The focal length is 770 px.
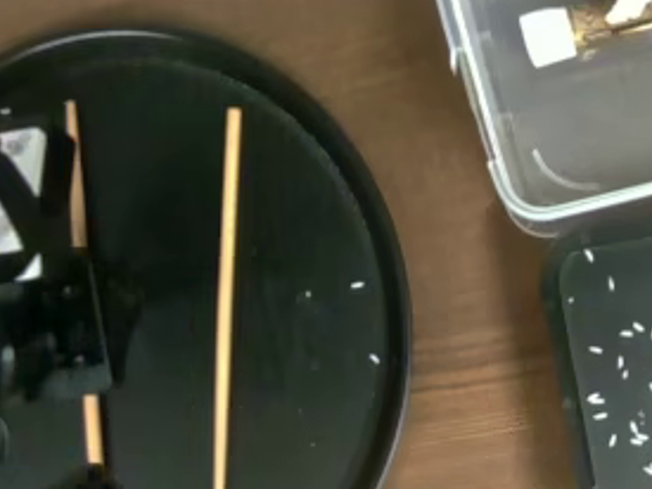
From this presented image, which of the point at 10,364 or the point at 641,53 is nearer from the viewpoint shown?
the point at 10,364

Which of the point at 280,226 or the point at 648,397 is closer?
the point at 648,397

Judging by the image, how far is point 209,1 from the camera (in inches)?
18.56

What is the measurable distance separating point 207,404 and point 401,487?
0.12 m

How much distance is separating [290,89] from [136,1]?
12.3cm

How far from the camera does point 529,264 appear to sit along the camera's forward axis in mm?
406

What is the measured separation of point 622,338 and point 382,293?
0.13 meters

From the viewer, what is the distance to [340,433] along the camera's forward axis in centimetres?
42.6

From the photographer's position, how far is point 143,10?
0.48m

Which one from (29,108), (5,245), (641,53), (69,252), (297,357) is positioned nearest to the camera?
(5,245)

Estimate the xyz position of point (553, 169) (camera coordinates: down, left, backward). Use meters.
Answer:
(-0.040, -0.122, -0.399)

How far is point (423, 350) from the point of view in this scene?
0.42 metres

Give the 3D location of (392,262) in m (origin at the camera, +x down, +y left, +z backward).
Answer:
(0.009, -0.036, -0.406)

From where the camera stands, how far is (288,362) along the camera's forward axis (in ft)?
1.44

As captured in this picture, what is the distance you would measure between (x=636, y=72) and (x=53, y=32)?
1.163 feet

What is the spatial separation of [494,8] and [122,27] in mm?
218

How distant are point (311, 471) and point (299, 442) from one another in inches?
0.66

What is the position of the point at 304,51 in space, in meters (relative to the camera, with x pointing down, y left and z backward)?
(-0.113, 0.011, -0.452)

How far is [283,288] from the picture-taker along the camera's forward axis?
441mm

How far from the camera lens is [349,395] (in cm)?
42.6

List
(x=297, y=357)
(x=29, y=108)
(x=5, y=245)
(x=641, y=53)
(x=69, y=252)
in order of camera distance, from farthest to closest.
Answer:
(x=29, y=108), (x=297, y=357), (x=641, y=53), (x=69, y=252), (x=5, y=245)

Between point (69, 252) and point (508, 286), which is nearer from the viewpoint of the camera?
point (69, 252)

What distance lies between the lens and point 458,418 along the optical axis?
41.2 cm
